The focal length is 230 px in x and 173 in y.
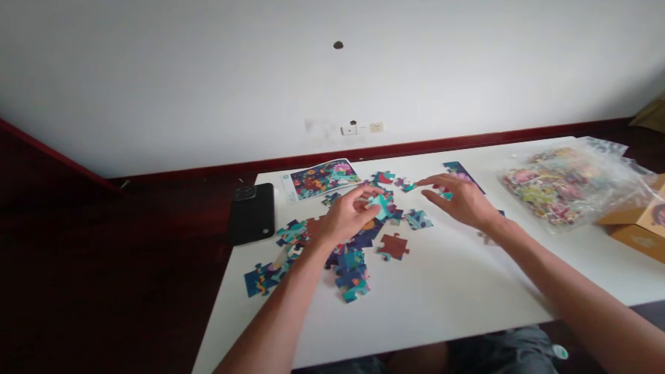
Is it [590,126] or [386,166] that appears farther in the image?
[590,126]

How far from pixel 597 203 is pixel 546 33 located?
51.91 inches

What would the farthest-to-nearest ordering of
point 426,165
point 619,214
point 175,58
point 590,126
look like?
1. point 590,126
2. point 175,58
3. point 426,165
4. point 619,214

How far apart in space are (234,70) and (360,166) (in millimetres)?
1082

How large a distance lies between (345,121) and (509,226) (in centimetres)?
120.1

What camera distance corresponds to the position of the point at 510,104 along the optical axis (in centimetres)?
116.7

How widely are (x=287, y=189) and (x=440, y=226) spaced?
1.194 feet

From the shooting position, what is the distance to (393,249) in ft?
1.443

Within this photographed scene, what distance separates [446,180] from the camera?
387mm

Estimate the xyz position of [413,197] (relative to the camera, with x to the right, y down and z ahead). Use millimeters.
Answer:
(179, 32, 506)

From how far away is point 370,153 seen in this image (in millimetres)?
1624

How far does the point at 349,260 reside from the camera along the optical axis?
440 mm

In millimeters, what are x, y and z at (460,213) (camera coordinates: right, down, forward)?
(207, 58, 365)

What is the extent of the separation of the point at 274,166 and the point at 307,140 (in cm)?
49.5

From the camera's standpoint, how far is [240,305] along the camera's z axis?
1.425 ft

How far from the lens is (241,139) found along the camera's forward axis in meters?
1.566

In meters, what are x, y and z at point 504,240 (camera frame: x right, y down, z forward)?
(0.255, 0.106, 0.333)

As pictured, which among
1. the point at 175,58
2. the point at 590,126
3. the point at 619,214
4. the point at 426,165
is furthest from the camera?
the point at 590,126

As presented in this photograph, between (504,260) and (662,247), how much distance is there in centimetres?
23.8

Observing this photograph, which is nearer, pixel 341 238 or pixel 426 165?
pixel 341 238

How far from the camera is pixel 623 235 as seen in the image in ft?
1.134

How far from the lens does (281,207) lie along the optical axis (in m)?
0.564

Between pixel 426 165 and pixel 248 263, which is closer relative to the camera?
pixel 248 263
